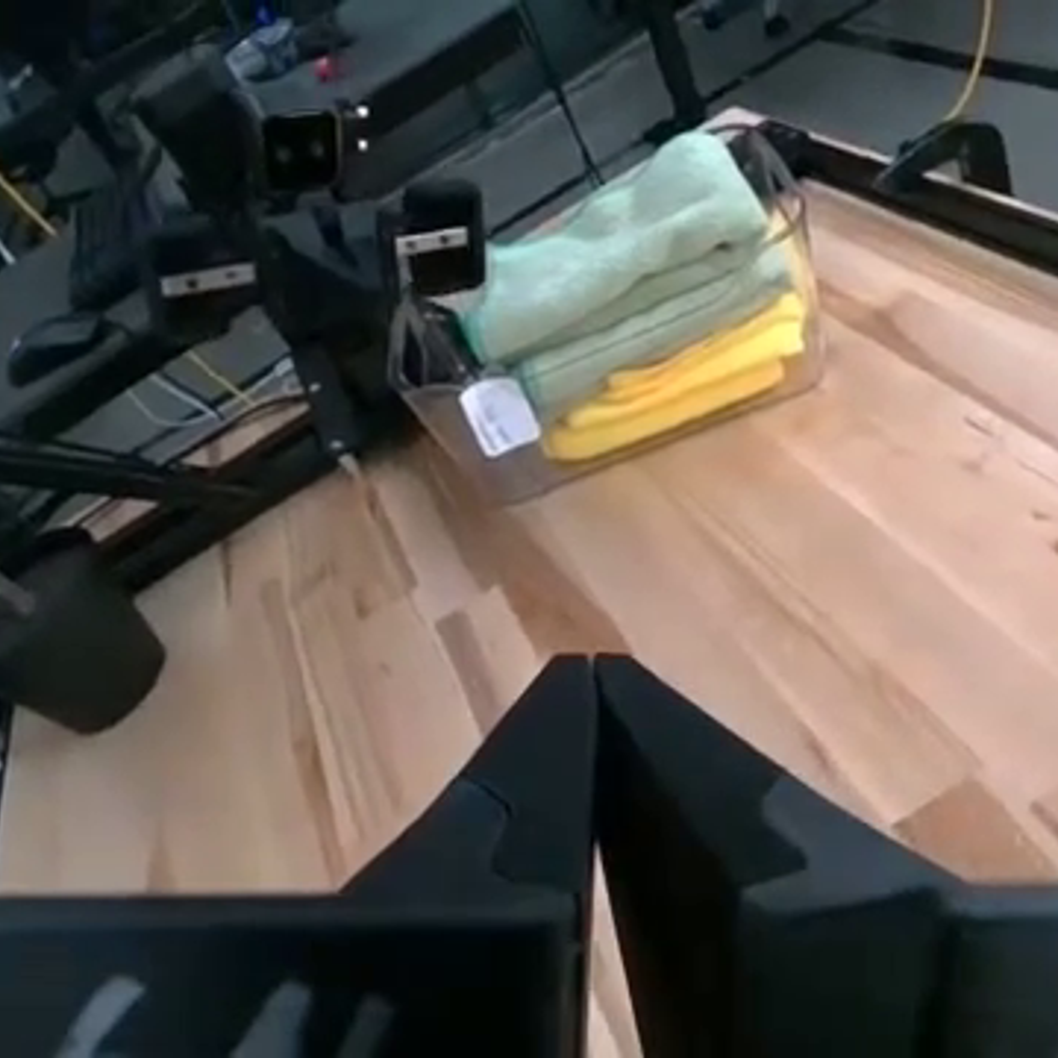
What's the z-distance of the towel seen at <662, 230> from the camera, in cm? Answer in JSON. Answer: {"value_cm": 53.9}
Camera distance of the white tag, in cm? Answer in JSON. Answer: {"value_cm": 56.1}
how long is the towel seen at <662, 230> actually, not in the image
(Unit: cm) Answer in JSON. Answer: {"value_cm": 17.8}
